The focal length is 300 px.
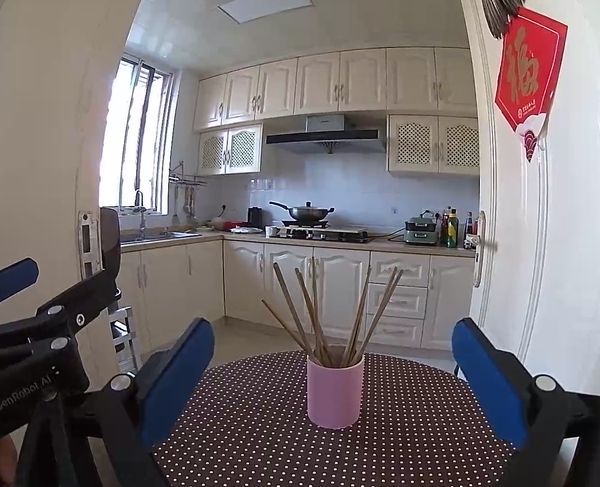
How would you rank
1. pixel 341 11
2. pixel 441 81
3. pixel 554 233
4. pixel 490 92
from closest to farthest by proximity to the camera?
1. pixel 554 233
2. pixel 490 92
3. pixel 341 11
4. pixel 441 81

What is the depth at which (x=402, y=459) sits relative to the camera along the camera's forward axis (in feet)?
0.95

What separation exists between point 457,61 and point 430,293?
5.537 ft

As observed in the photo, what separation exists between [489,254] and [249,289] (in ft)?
6.17

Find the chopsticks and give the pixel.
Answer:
(357, 317)

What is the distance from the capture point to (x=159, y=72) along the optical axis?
224.0cm

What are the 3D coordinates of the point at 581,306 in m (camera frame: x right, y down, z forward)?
(0.426, 0.102, 0.299)

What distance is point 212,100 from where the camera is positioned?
253.3 centimetres

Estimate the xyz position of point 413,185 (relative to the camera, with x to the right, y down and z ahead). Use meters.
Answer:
(0.895, -0.463, 2.230)

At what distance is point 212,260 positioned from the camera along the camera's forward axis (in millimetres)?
2292

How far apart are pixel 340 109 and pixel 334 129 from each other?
0.17 meters

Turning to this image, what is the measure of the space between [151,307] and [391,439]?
1.74 meters

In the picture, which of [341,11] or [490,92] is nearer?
[490,92]

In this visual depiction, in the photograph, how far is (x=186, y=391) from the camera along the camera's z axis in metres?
0.09

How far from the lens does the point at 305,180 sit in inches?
102.29

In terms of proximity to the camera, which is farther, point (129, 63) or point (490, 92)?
point (129, 63)

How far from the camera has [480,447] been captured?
0.911ft

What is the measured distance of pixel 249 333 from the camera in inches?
90.03

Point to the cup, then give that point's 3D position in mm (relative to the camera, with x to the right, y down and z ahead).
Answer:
(335, 392), at (42, 197, 361)
